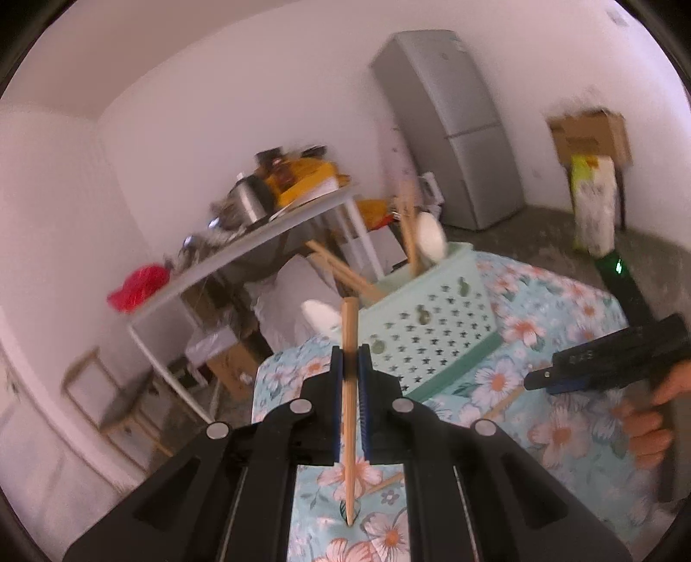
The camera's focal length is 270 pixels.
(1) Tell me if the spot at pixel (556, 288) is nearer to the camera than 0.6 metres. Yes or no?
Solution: yes
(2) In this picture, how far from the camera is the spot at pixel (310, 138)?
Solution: 1.860 metres
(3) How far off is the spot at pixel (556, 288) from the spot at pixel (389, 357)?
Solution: 0.311 metres
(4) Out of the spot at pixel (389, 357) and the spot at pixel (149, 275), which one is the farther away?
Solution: the spot at pixel (149, 275)
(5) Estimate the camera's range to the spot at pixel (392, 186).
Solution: 2.055 metres
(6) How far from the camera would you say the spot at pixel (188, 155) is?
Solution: 1.716 metres
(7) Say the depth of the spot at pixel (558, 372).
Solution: 0.149 metres
